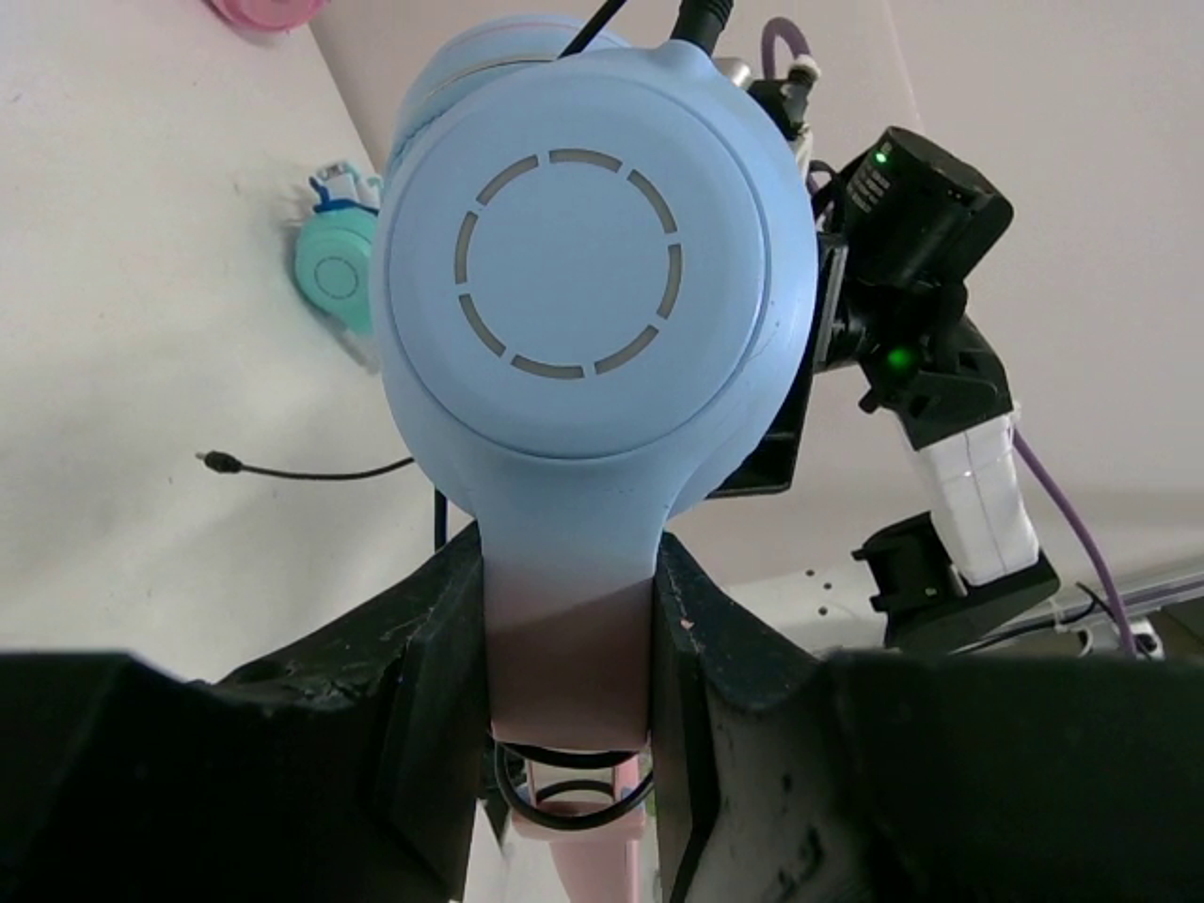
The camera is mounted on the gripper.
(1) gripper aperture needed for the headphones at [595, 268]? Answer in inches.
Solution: 2.4 inches
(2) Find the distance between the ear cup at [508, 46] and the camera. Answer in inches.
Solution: 5.3 inches
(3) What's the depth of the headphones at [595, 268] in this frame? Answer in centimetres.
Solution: 10.7 centimetres
